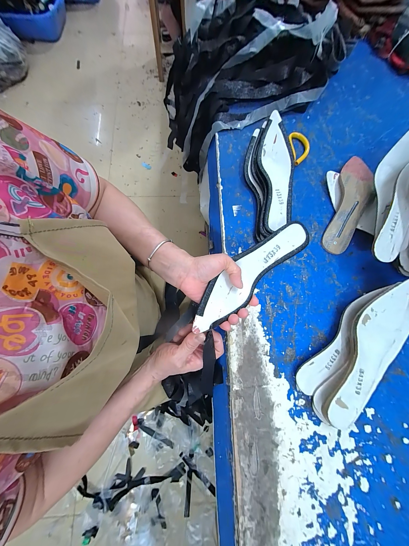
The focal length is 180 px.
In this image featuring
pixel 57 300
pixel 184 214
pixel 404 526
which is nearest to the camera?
pixel 57 300

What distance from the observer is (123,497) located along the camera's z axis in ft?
2.501

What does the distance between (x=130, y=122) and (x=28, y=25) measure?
0.980 m

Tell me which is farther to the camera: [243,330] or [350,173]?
[350,173]

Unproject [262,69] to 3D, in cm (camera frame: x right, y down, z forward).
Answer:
(14.4, -49.9, 43.9)

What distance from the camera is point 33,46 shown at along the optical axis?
1.263 m

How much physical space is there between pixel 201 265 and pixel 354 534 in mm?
462

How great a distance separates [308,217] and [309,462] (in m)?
0.446

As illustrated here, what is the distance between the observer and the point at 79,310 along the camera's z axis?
20.2cm

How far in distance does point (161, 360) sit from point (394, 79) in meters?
0.940

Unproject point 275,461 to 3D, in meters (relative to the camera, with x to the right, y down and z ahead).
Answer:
(0.114, 0.301, 0.286)

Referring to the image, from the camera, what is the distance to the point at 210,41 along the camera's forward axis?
1.363ft

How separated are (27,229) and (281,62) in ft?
2.114

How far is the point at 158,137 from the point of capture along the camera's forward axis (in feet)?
4.068

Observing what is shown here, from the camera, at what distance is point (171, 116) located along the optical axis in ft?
2.026

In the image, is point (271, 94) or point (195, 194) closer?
point (271, 94)

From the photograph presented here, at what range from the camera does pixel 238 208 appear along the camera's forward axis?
0.394 meters

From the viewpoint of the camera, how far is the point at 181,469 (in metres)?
0.807

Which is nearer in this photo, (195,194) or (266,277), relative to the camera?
(266,277)

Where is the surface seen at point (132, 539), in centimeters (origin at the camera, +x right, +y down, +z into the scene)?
(-29.4, 109.0, 73.2)

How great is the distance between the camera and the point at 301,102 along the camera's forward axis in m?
0.457

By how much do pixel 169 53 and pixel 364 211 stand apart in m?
1.736

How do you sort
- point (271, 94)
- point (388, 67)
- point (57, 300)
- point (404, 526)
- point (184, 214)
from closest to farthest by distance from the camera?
1. point (57, 300)
2. point (404, 526)
3. point (271, 94)
4. point (388, 67)
5. point (184, 214)
